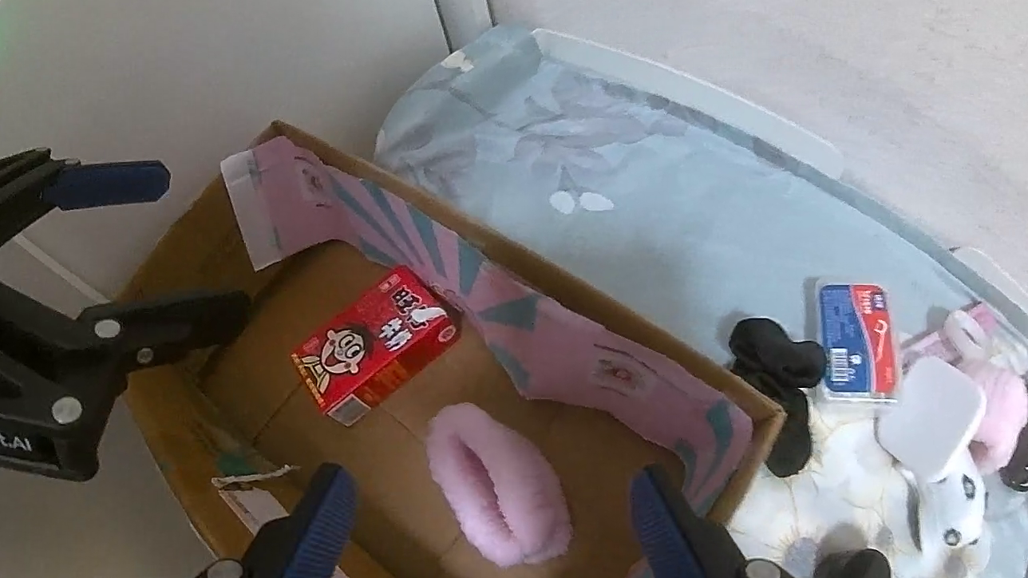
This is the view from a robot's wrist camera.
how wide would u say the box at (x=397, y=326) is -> 5.1 cm
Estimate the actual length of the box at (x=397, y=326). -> 8.4 cm
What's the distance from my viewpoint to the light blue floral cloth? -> 28.8 cm
